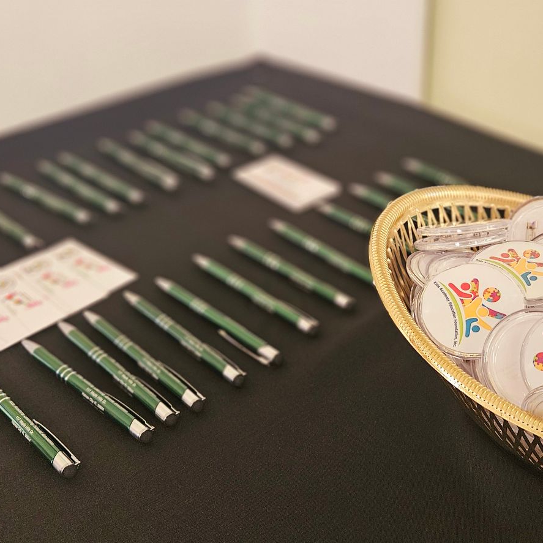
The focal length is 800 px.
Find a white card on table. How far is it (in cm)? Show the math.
Pixel: (287, 182)
Edge pixels: (235, 169), (337, 195)
Size in the image = √((337 - 235)² + (195 - 169)²) = 105 px
Actual size ≈ 9.0 cm
Depth = focal length × actual size / size in the image = 800 × 9.0 / 105 = 68.6 cm
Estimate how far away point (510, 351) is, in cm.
37.1
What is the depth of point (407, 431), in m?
0.436
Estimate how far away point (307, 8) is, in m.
0.886
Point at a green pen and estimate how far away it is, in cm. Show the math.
Pixel: (93, 394)
Edge pixels: (21, 341), (152, 439)
Size in the image = √((152 - 21)² + (439 - 341)²) = 164 px
Actual size ≈ 9.2 cm
Depth = focal length × actual size / size in the image = 800 × 9.2 / 164 = 44.9 cm
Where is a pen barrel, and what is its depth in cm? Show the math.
Pixel: (294, 273)
Edge pixels: (234, 242), (351, 303)
Size in the image = √((351 - 234)² + (303 - 242)²) = 132 px
Actual size ≈ 9.2 cm
Depth = focal length × actual size / size in the image = 800 × 9.2 / 132 = 55.8 cm
